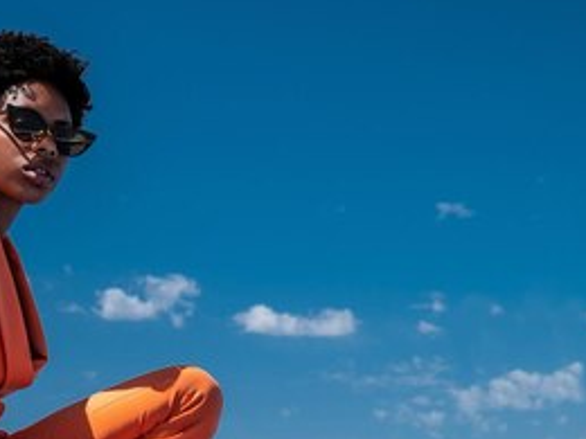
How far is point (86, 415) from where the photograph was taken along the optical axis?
3.29 metres

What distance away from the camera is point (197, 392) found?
11.1ft

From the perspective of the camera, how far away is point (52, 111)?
3.48 meters

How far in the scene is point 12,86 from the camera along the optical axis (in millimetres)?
3492

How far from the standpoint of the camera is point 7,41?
142 inches

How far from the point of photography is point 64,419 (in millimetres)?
3303

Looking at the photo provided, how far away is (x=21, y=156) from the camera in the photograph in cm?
339

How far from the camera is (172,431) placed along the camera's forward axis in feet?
11.0

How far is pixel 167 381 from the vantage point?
337 cm
